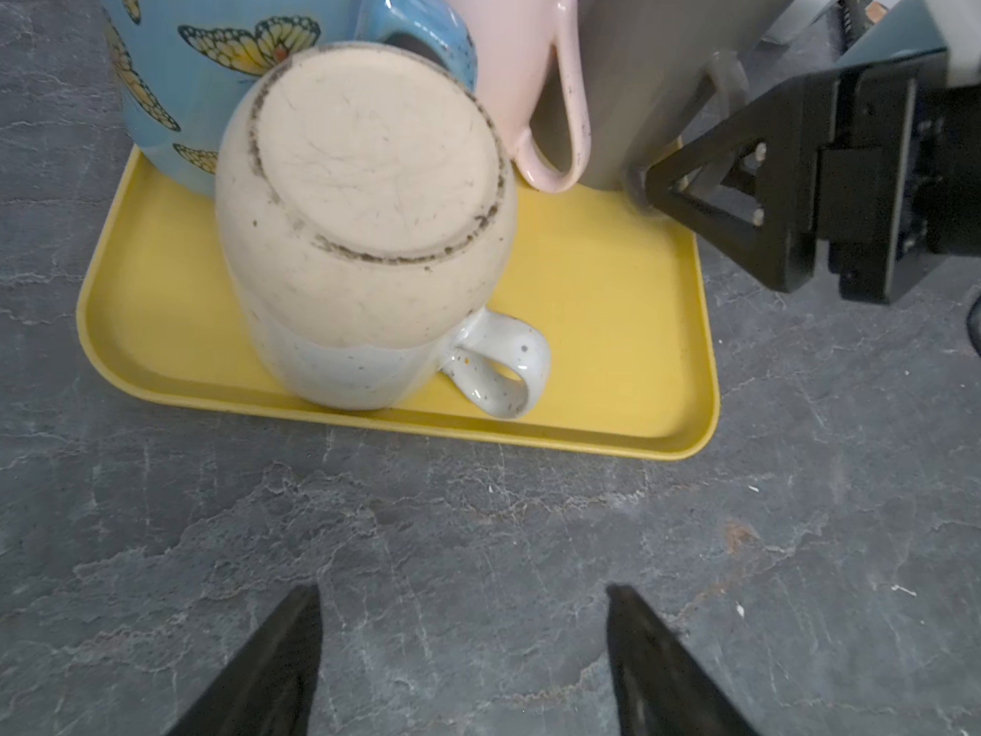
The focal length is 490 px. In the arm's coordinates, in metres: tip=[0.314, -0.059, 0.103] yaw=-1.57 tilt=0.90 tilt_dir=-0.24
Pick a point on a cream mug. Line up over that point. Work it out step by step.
Cream mug: at (368, 216)
Where the gripper would land: (382, 582)
Error right in the image: about -0.023 m
Error up in the image: about 0.081 m
Image right, in the arm's axes = (cos(yaw), sin(yaw)) = (cos(-1.57), sin(-1.57)) = (0.001, -1.000)
Image up, in the arm's axes = (-sin(yaw), cos(yaw)) = (1.000, 0.001)
Move = error right * image right + error up * image up = -0.023 * (0.001, -1.000) + 0.081 * (1.000, 0.001) = (0.081, 0.023) m
Goal = tip + move = (0.314, -0.059) + (0.081, 0.023) = (0.395, -0.036) m
Length of the move = sqrt(0.081^2 + 0.023^2) = 0.084 m
Already lined up (within 0.02 m)? 0.084 >= 0.02, so no
